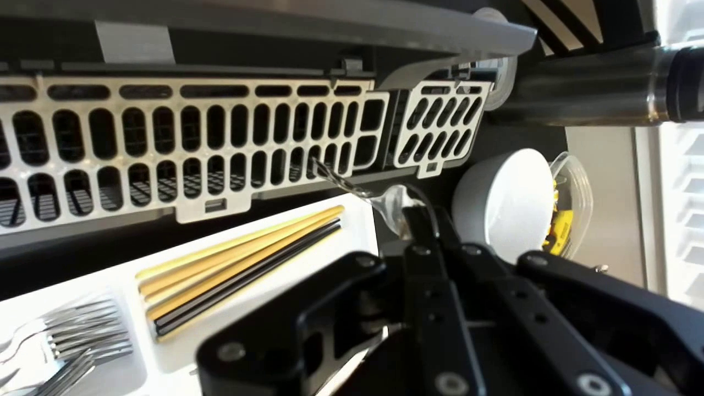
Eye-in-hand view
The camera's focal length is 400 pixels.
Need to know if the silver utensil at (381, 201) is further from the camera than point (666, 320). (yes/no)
Yes
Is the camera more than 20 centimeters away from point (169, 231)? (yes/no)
Yes
